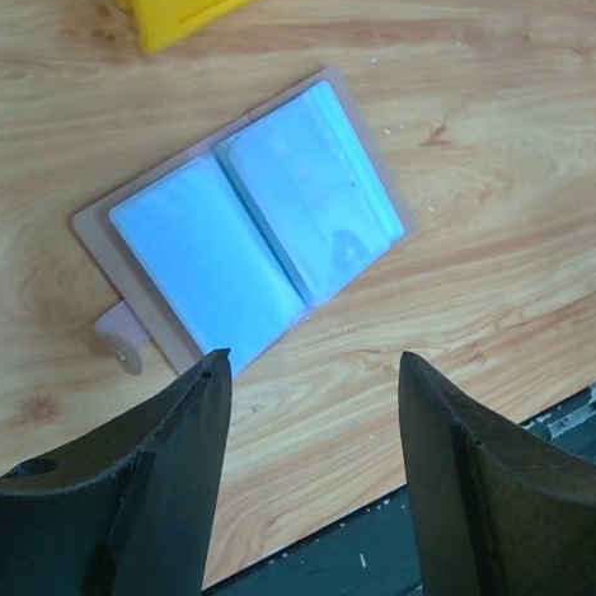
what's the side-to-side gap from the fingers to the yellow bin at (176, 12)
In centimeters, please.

left by 5.6

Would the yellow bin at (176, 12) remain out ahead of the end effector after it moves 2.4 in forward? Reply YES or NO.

YES

